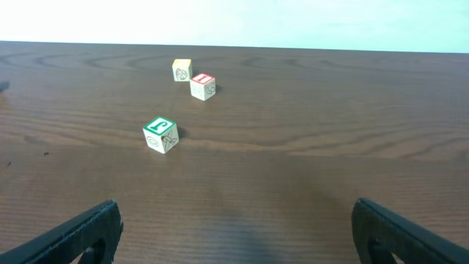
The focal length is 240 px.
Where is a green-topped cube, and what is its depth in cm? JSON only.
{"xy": [160, 135], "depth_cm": 27.8}
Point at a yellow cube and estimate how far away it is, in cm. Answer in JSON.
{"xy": [182, 70], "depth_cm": 41.7}
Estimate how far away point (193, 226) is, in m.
0.225
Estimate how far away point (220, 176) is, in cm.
27.0
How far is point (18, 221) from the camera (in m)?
0.227
